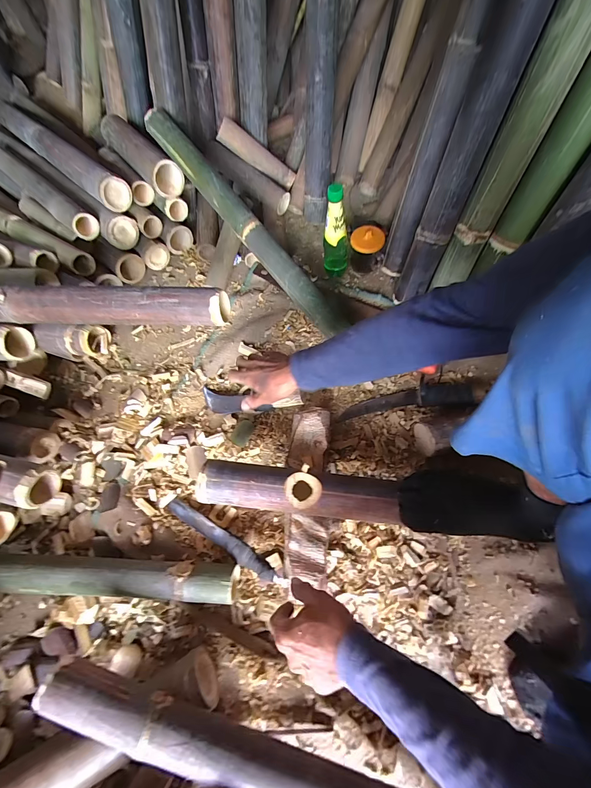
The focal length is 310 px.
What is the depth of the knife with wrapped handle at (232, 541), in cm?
55.2
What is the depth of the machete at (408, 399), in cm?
64.7
